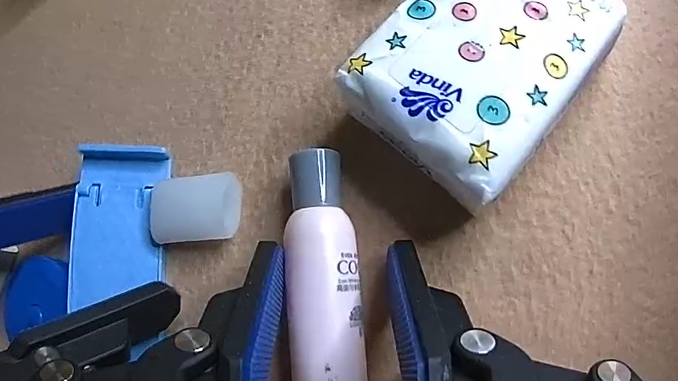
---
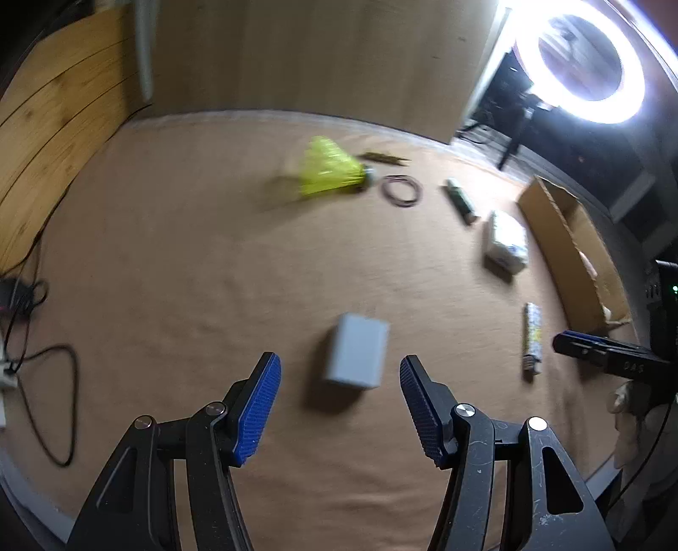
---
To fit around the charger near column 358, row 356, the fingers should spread 4 centimeters.
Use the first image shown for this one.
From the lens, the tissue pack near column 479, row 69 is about 11 centimeters away.
